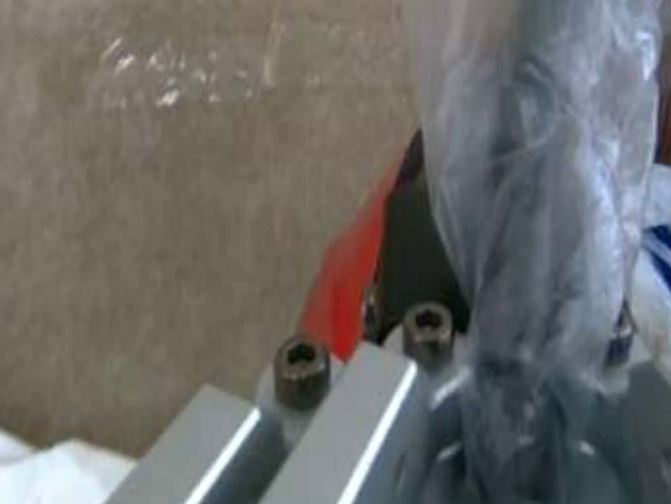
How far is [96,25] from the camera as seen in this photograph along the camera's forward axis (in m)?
0.495

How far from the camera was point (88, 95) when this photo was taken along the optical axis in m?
0.487

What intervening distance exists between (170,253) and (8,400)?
0.120 m

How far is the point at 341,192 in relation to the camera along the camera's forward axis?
1.666 ft

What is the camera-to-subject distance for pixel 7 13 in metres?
0.485

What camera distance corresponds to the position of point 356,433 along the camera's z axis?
81 mm

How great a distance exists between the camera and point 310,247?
497 millimetres

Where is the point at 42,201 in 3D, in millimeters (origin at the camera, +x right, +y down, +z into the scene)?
(-202, -28, 470)

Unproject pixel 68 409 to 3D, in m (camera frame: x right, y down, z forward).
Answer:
(-0.175, 0.077, 0.454)

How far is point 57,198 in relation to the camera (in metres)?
0.472

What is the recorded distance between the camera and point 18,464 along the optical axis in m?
0.408

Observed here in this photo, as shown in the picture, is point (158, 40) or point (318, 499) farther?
point (158, 40)

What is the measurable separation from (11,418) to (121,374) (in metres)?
0.067

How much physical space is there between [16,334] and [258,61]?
0.727 feet

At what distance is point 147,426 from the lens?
459mm

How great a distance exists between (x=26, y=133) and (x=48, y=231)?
57 mm

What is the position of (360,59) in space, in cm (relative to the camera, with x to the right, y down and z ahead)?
(2.1, -12.1, 52.8)

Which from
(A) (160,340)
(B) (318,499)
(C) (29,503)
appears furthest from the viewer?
(A) (160,340)

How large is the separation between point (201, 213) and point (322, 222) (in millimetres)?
89

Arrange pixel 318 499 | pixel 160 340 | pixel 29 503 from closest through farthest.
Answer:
pixel 318 499
pixel 29 503
pixel 160 340

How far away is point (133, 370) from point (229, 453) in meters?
0.402
